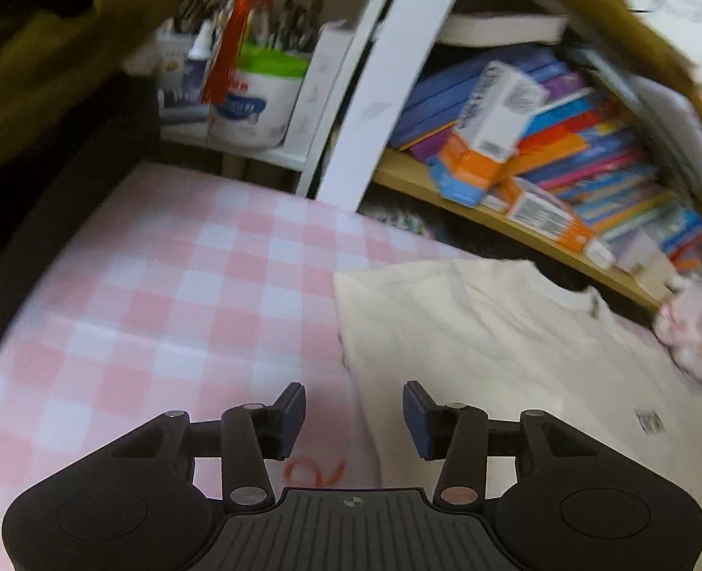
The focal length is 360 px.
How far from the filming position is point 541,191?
378 millimetres

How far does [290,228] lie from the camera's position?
0.272m

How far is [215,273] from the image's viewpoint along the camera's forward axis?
21.3cm

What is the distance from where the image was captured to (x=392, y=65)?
24.0 cm

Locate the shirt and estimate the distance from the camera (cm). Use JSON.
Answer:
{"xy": [489, 356], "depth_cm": 24.4}

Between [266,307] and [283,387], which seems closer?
[283,387]

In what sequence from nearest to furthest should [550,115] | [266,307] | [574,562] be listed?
[574,562]
[266,307]
[550,115]

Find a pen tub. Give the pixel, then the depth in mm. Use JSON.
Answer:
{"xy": [253, 100], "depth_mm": 308}

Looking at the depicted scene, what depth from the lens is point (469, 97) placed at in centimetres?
32.6

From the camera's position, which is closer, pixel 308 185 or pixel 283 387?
pixel 283 387

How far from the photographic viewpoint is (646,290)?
466 millimetres

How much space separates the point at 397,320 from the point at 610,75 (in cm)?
36.0

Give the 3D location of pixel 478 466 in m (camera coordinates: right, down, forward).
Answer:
(0.028, 0.039, 0.068)

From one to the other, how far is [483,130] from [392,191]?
11.8 centimetres

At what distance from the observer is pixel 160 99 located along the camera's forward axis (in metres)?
0.318

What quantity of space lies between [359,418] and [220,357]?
79 mm

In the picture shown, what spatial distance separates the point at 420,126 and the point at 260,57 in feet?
0.589

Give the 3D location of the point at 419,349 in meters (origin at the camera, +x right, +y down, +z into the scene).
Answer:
(0.044, 0.040, 0.224)

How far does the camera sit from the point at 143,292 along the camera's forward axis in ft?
0.598

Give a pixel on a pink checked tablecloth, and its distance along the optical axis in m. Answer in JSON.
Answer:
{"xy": [161, 308], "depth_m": 0.180}
